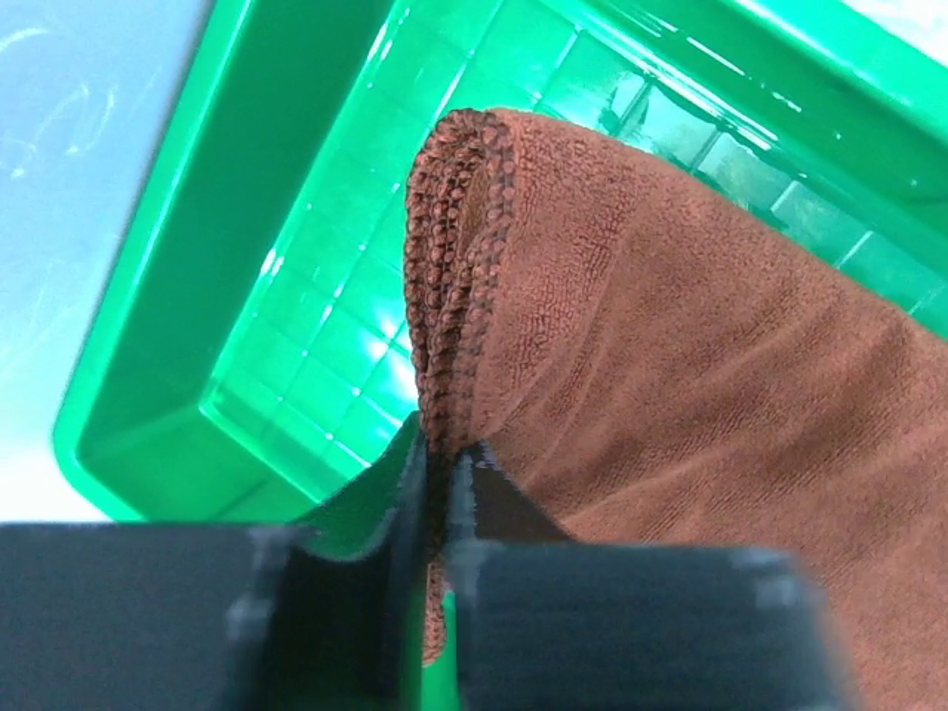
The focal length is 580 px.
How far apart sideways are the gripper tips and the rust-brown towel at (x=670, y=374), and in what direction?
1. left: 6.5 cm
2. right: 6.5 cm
2
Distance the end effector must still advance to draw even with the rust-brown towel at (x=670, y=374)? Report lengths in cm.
2.6 cm
